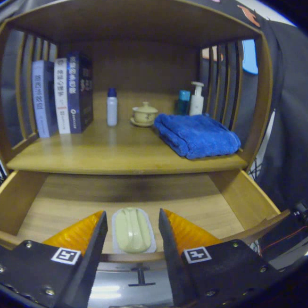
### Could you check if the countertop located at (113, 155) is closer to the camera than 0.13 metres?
no

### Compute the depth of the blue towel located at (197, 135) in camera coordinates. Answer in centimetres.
~30.1 centimetres

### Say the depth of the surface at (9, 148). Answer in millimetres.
~210 millimetres

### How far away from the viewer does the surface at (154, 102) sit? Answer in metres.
~0.548 metres

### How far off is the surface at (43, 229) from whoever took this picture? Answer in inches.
~8.4 inches

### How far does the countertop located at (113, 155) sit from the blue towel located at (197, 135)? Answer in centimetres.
~17.3 centimetres

